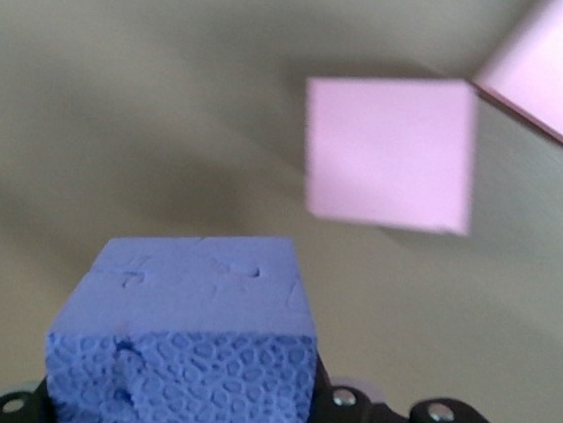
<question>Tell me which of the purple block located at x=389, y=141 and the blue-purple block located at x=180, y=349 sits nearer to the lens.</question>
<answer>The blue-purple block.</answer>
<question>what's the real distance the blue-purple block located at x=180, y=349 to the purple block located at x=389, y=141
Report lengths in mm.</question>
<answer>130 mm.</answer>
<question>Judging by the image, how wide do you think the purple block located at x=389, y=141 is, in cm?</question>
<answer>6.5 cm.</answer>
